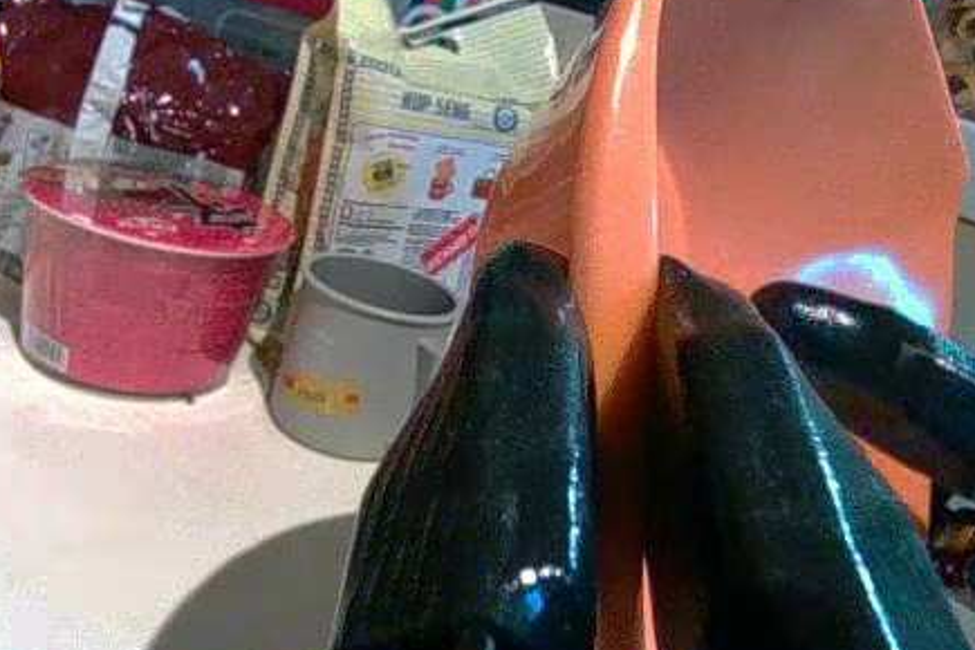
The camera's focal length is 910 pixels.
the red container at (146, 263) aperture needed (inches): 4
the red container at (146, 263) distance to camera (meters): 0.40
